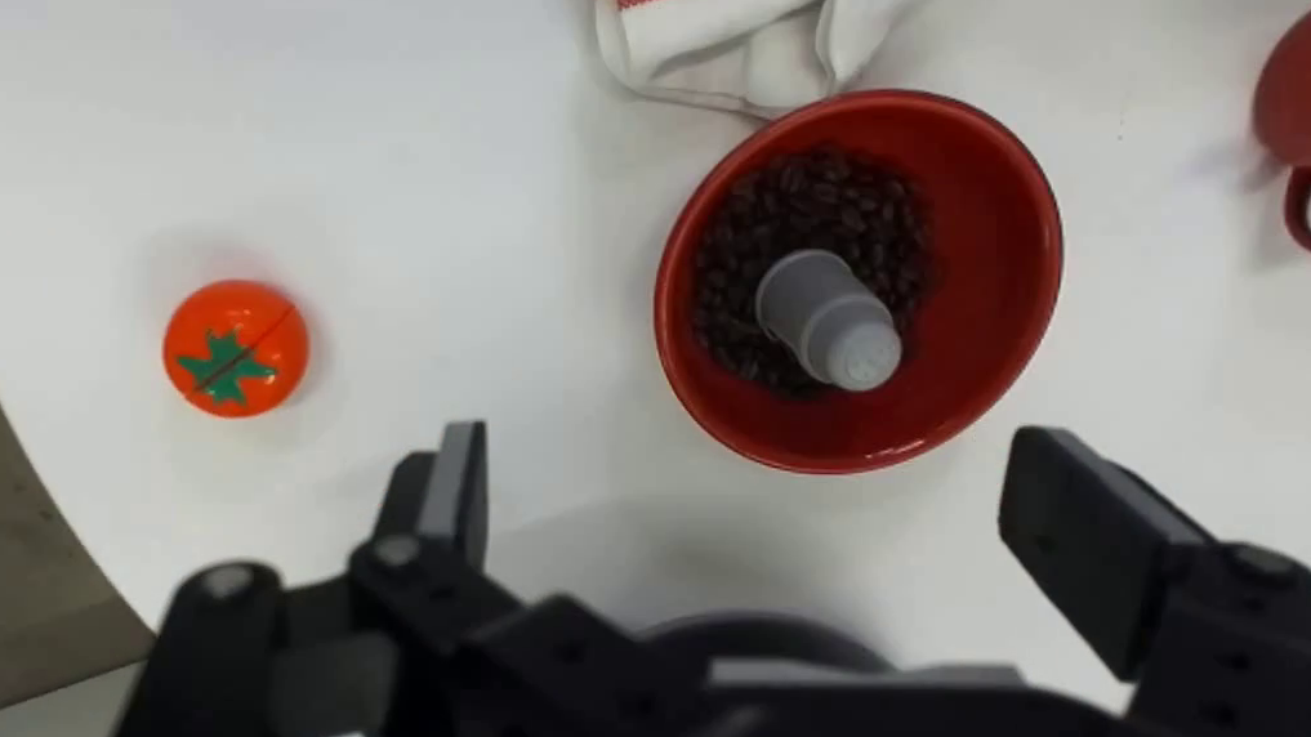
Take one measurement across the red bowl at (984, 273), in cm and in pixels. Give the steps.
True span ≈ 16.3 cm
Edge pixels: (663, 367), (1054, 199)
Span in pixels = √((1054 − 663)² + (367 − 199)²) = 426 px
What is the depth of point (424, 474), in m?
0.147
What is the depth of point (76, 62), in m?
0.378
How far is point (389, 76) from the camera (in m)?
0.388
